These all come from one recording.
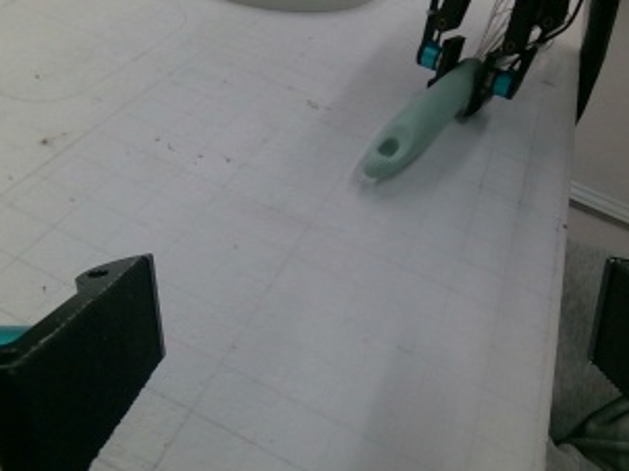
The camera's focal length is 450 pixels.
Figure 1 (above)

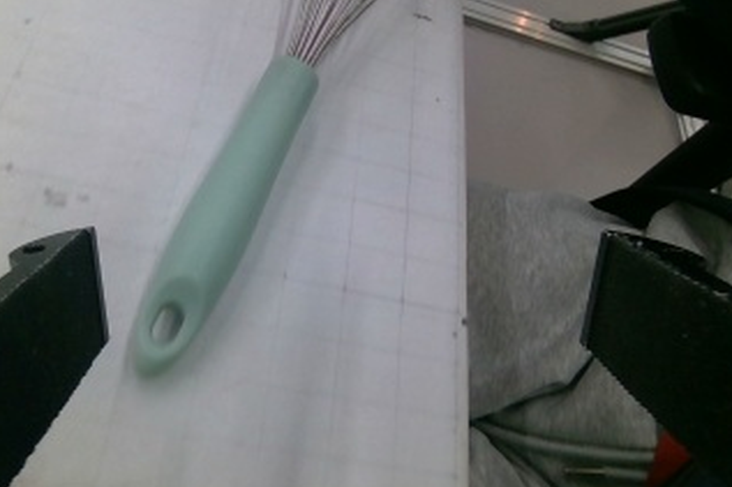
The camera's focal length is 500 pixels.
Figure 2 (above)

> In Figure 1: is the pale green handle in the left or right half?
right
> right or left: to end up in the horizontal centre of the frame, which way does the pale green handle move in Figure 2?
right
